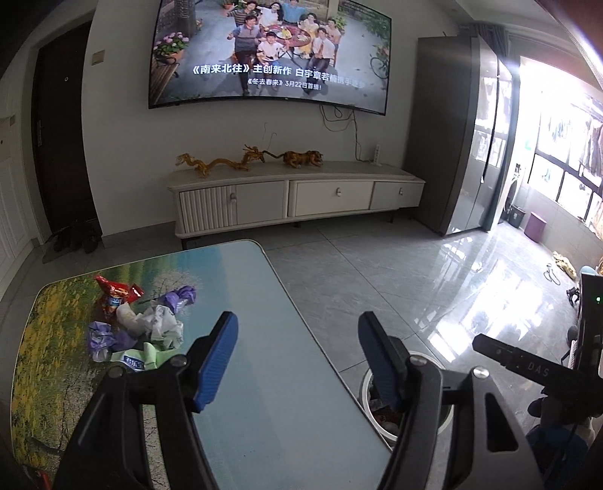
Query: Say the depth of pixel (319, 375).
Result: 26.1 cm.
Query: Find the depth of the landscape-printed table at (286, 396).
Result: 23.5 cm.
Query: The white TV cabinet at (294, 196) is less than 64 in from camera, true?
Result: Yes.
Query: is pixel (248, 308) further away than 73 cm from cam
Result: No.
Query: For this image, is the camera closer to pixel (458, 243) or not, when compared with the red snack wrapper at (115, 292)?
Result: No.
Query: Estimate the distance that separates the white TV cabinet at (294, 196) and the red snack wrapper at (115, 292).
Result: 111.6 cm.
